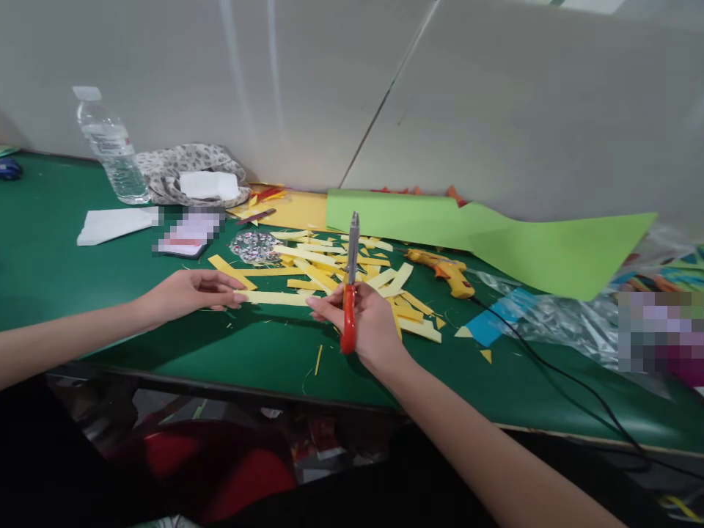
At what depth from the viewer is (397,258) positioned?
1.606 feet

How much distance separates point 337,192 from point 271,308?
0.446m

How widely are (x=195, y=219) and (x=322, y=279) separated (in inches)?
10.43

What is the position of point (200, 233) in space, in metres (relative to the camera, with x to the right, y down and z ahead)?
(-0.250, -0.070, 0.338)

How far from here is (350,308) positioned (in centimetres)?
23.3

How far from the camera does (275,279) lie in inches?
13.40

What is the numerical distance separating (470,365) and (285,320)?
9.80 inches

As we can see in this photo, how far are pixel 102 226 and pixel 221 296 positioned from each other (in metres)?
0.306

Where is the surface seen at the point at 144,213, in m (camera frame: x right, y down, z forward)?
(-0.377, -0.127, 0.331)

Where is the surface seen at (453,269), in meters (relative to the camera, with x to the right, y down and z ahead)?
(0.167, 0.012, 0.492)

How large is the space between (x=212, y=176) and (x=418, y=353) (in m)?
0.560

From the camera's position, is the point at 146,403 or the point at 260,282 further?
the point at 146,403

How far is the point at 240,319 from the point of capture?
0.885ft

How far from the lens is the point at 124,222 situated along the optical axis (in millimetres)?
296

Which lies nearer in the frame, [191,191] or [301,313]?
[301,313]

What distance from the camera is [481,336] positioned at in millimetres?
409

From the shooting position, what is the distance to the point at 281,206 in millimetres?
505

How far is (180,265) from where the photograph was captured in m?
0.295

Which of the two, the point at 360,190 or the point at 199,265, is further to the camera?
the point at 360,190

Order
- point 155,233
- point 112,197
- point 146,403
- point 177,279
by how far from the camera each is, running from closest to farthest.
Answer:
point 177,279 < point 155,233 < point 112,197 < point 146,403

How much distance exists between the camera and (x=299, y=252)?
1.275ft

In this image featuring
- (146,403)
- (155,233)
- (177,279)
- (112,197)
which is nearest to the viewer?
(177,279)

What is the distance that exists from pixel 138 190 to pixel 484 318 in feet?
2.231
